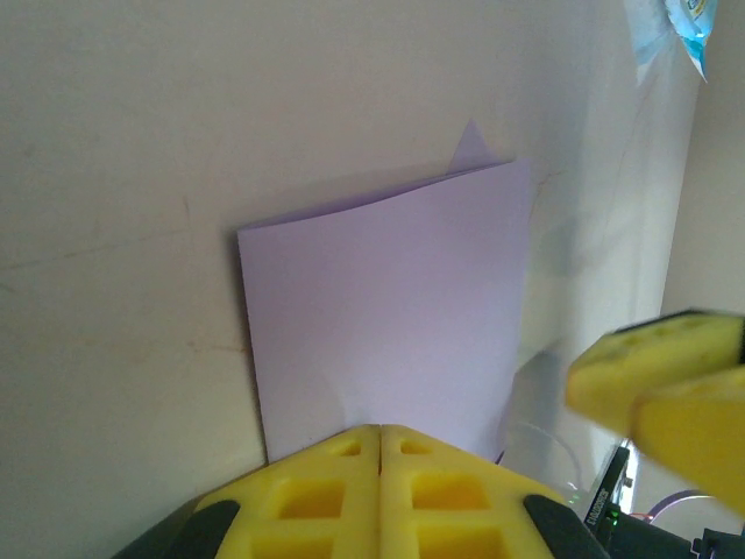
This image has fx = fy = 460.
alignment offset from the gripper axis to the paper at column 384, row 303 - 0.1 cm to the right, 2.6 cm up
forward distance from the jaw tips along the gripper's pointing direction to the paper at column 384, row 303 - 1.4 cm
